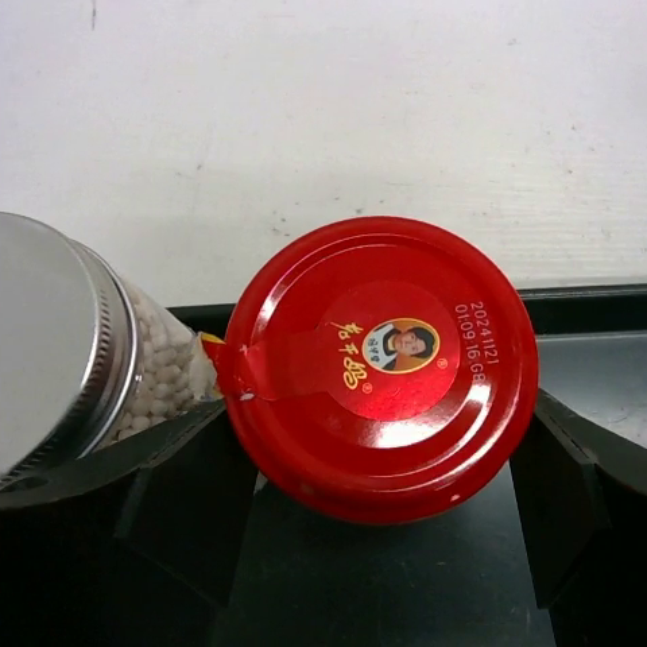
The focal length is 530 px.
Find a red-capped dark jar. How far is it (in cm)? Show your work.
Position in the image: (379, 363)
Edge pixels: (240, 299), (519, 439)
Apparent size = √((519 − 240)² + (439 − 299)²) = 312 px
Actual size ≈ 6.5 cm
Depth = focal length × actual size ÷ apparent size = 530 × 6.5 ÷ 312 = 11.0 cm
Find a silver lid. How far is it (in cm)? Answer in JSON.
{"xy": [58, 349], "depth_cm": 9.5}
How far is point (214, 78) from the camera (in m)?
0.303
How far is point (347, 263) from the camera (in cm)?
11.6
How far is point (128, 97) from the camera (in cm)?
29.9
